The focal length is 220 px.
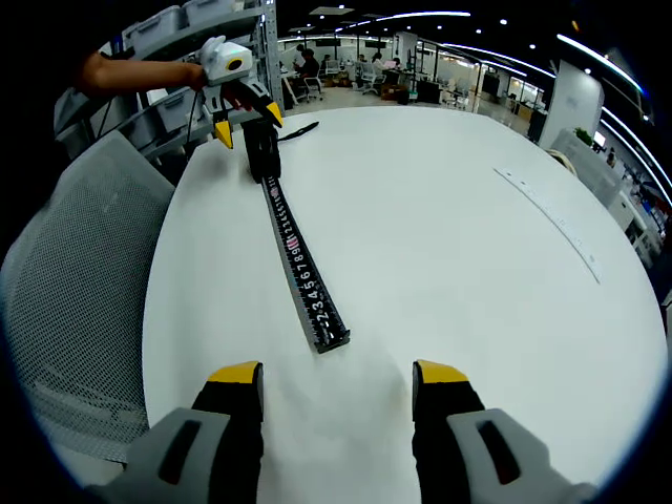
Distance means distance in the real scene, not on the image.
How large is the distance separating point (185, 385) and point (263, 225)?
183 millimetres

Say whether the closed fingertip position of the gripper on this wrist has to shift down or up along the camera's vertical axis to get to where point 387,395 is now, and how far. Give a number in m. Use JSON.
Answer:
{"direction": "down", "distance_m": 0.030}

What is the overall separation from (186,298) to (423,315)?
0.711 ft

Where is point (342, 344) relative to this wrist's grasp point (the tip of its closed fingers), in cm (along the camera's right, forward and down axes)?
(-0.2, 2.6, -0.1)

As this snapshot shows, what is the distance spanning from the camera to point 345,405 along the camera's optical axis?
4.92 inches

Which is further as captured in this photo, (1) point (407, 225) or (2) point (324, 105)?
(2) point (324, 105)

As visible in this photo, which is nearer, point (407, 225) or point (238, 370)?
point (238, 370)

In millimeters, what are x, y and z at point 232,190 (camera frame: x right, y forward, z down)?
(-157, 287, -101)

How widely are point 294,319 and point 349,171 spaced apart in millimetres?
226

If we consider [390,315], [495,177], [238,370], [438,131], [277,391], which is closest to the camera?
[238,370]

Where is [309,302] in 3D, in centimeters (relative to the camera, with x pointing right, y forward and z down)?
(-2.3, 16.3, 3.2)

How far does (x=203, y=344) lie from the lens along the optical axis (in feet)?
0.490

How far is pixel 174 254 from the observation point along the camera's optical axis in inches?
8.39

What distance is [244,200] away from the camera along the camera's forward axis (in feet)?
0.884

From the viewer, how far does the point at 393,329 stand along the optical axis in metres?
0.159

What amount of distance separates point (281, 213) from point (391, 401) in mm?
207

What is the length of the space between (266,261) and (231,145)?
8.49 inches

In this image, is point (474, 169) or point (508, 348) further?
point (474, 169)

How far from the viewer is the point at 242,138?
1.447ft

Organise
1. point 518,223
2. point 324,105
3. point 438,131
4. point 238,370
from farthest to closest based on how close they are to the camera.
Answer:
point 324,105 → point 438,131 → point 518,223 → point 238,370

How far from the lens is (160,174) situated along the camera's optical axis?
11.48 inches

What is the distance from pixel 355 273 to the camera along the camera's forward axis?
0.192m

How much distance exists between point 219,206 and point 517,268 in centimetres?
37.7

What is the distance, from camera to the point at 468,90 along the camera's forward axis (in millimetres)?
3766

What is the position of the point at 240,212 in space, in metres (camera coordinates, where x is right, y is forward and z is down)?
(-0.123, 0.253, -0.059)

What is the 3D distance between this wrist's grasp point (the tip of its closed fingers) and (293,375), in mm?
43

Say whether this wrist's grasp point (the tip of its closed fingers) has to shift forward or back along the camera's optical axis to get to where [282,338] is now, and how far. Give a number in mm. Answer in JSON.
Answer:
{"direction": "forward", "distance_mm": 31}
